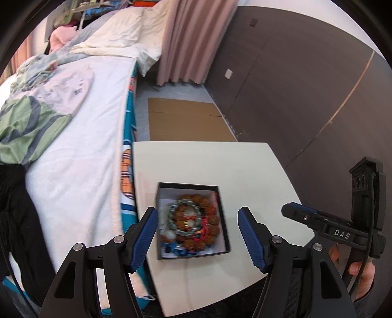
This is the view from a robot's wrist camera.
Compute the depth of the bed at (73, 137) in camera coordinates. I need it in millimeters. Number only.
277
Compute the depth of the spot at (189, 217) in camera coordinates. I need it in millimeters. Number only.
252
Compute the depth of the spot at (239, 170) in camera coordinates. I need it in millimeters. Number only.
384
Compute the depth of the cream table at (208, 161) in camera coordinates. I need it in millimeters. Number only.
369
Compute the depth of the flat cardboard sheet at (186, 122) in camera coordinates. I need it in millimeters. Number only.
1169
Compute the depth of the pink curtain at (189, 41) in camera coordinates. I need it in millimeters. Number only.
1083
